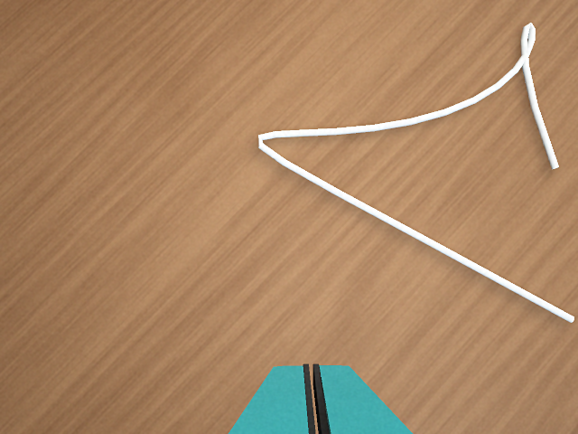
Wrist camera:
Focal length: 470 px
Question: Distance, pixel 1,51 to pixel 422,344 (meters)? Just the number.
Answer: 0.263

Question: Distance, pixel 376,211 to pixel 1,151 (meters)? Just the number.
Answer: 0.192

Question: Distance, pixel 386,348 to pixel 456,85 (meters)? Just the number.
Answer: 0.141

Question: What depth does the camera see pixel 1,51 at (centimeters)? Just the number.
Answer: 24.4

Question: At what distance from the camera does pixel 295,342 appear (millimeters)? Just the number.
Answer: 227

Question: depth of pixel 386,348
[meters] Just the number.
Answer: 0.227

